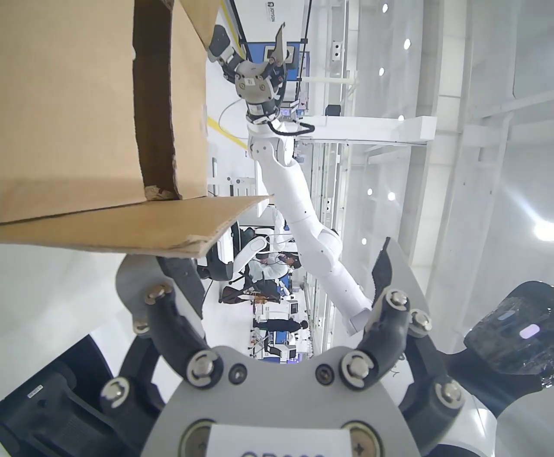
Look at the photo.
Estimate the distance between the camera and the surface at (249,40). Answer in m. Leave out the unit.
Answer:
3.30
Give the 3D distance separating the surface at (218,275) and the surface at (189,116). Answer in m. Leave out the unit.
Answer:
1.94
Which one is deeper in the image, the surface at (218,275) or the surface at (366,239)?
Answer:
surface at (366,239)
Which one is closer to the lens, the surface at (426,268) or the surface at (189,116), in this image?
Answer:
surface at (189,116)
